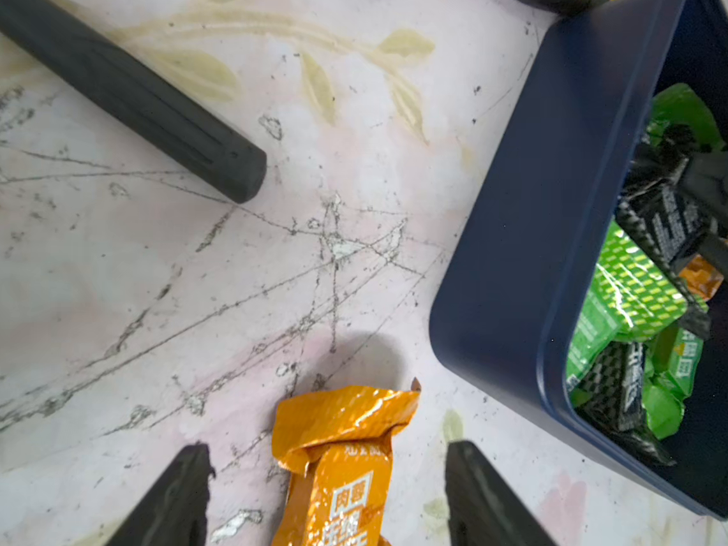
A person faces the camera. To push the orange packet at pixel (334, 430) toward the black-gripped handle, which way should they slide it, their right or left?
right
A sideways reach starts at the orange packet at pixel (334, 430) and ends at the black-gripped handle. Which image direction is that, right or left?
left
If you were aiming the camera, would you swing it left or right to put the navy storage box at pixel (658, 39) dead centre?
right
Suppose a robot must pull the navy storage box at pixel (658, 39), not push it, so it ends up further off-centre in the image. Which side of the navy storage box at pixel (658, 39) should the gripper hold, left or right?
right
